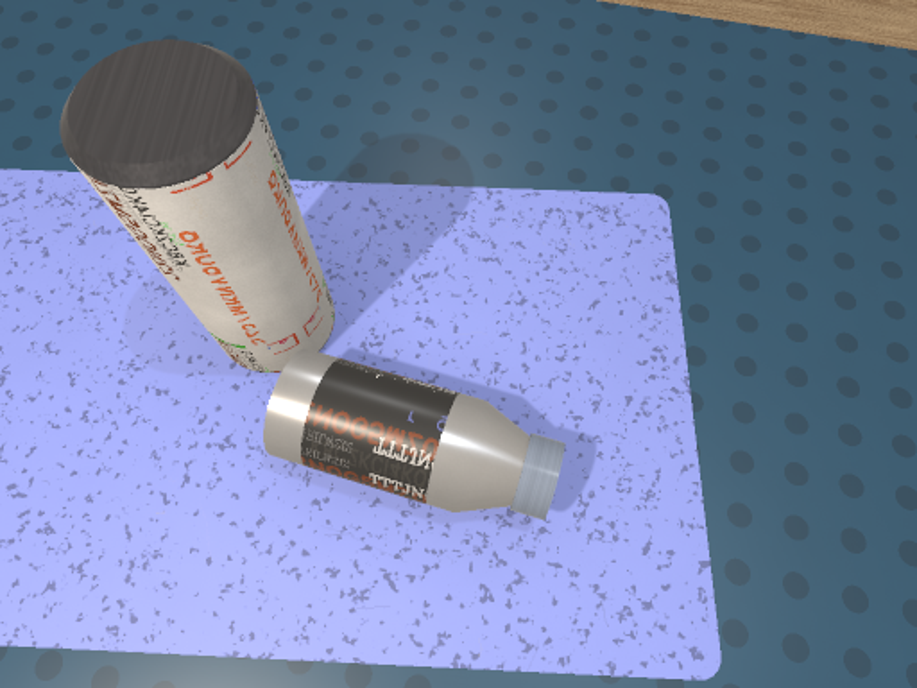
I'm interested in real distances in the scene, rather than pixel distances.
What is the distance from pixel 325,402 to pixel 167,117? 10.6 centimeters
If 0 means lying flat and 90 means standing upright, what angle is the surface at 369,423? 13 deg
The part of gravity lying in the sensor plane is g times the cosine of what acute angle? 65 deg
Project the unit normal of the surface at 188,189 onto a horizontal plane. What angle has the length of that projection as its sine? 89 deg
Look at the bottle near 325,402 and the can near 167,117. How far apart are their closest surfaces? 0.7 centimeters
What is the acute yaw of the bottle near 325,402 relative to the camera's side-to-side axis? 17 deg
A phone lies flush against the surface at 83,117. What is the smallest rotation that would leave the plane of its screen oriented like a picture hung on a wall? 90 deg
